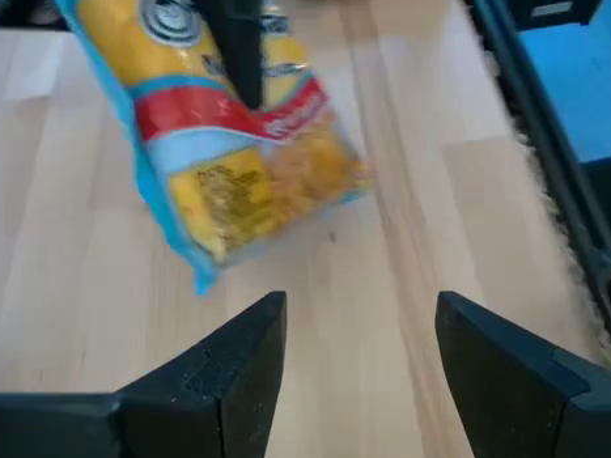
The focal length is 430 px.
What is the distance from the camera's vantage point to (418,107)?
28.5cm

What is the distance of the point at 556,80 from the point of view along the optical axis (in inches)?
49.34

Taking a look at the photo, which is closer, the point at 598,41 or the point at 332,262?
the point at 332,262

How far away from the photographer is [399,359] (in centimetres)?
21.6

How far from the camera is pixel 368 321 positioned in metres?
0.226

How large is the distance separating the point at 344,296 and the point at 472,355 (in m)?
0.152

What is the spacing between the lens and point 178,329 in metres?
0.239

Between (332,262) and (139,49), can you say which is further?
(332,262)

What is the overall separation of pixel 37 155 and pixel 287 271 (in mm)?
212

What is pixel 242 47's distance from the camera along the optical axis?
0.168m

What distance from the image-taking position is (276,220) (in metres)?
0.176

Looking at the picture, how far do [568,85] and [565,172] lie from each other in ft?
4.073

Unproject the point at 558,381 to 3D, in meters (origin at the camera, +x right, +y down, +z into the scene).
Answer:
(0.037, 0.022, 0.060)

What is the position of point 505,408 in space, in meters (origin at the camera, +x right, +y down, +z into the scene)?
(0.035, 0.031, 0.071)

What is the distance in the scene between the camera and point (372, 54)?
12.34 inches

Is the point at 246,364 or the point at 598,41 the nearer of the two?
the point at 246,364

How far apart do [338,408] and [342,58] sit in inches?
9.51

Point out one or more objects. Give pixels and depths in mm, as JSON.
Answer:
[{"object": "packet", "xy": [230, 149], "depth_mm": 165}]
